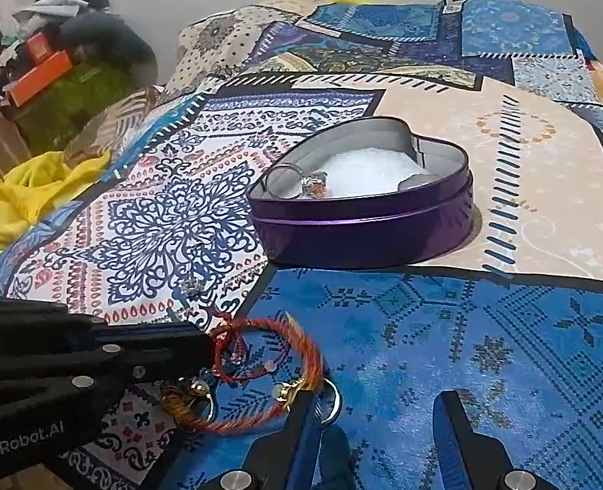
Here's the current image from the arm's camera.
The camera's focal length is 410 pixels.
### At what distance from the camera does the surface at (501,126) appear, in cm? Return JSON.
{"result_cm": 24.0}

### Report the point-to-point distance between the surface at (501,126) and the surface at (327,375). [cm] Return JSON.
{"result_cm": 20.1}

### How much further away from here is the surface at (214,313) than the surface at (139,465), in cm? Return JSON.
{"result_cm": 5.5}

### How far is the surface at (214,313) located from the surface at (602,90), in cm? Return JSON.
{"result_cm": 60.5}

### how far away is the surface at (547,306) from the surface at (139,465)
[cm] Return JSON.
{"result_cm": 16.6}

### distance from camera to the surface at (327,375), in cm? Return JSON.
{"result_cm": 14.2}

